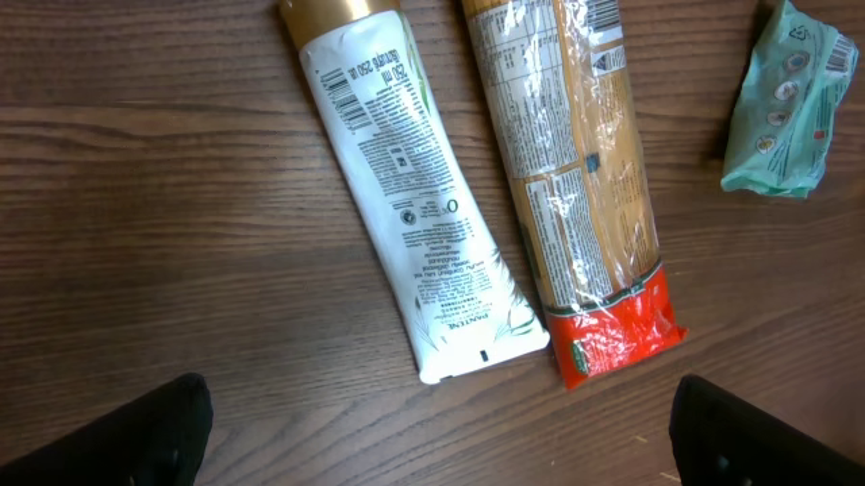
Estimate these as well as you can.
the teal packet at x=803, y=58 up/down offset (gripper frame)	2 inches up
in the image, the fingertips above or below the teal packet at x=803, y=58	Below
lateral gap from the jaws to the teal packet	9 inches to the right
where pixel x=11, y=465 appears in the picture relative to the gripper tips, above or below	Below
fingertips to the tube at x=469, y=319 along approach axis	4 inches
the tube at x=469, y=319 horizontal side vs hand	Right
